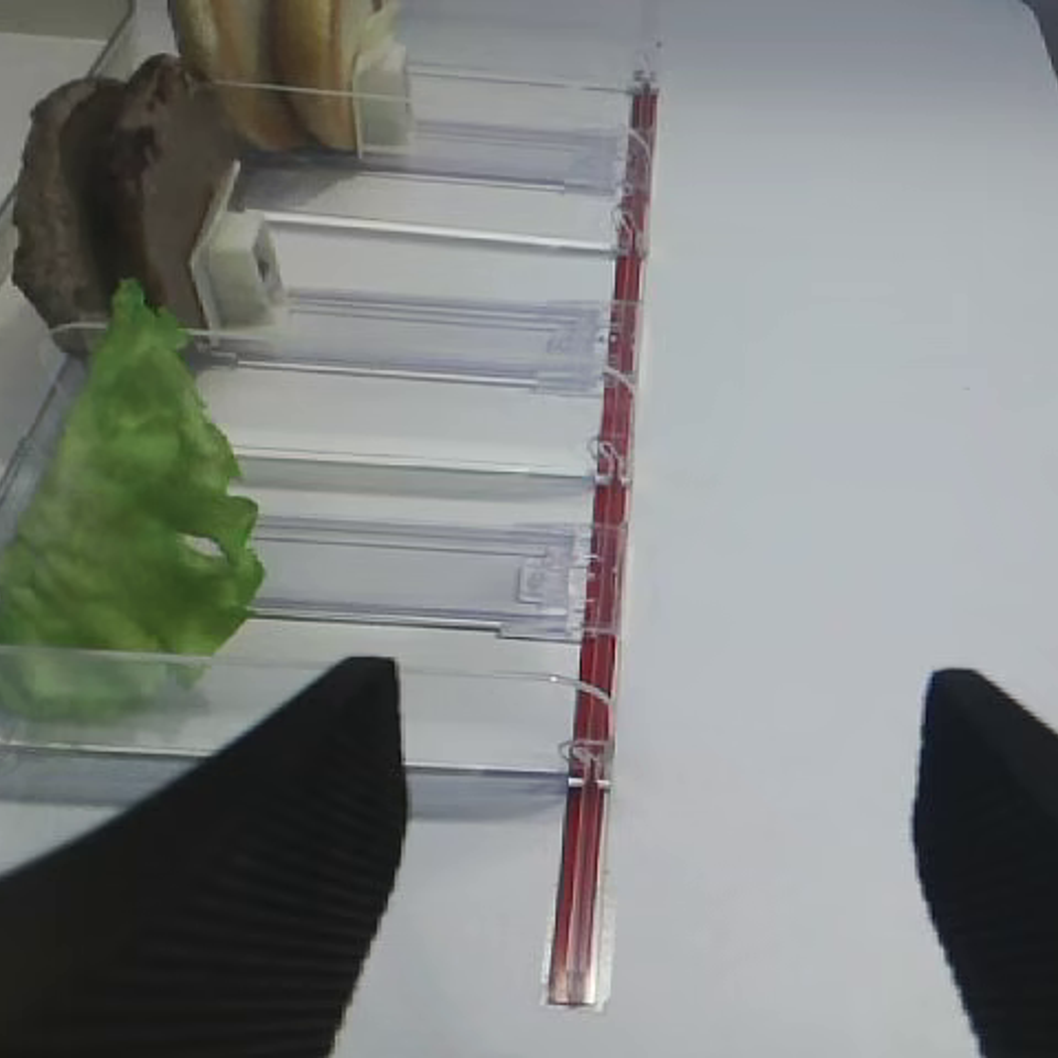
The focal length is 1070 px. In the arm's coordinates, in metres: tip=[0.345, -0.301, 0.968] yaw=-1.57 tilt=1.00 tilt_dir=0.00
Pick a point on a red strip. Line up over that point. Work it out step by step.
Red strip: pixel (578, 891)
Spot straight below the gripper: (661, 1018)
Gap right in the picture ~ -0.022 m
Gap up in the picture ~ 0.029 m
Picture right, in the arm's axes = (cos(yaw), sin(yaw)) = (cos(-1.57), sin(-1.57)) = (0.001, -1.000)
Picture up, in the arm's axes = (-sin(yaw), cos(yaw)) = (1.000, 0.001)
Move = gap right * picture right + gap up * picture up = -0.022 * (0.001, -1.000) + 0.029 * (1.000, 0.001) = (0.029, 0.022) m
New position = tip + move = (0.345, -0.301) + (0.029, 0.022) = (0.374, -0.279) m
Distance to move = sqrt(0.029**2 + 0.022**2) = 0.036 m
Lined up already (within 0.02 m)? 0.036 >= 0.02, so no
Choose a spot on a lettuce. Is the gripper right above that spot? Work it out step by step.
Lettuce: pixel (128, 556)
Spot straight below the gripper: (661, 1018)
Gap right in the picture ~ -0.135 m
Gap up in the picture ~ 0.094 m
Picture right, in the arm's axes = (cos(yaw), sin(yaw)) = (cos(-1.57), sin(-1.57)) = (0.001, -1.000)
Picture up, in the arm's axes = (-sin(yaw), cos(yaw)) = (1.000, 0.001)
Move = gap right * picture right + gap up * picture up = -0.135 * (0.001, -1.000) + 0.094 * (1.000, 0.001) = (0.094, 0.135) m
New position = tip + move = (0.345, -0.301) + (0.094, 0.135) = (0.439, -0.166) m
Distance to move = sqrt(0.094**2 + 0.135**2) = 0.165 m
Lined up (within 0.02 m)? 0.165 >= 0.02, so no
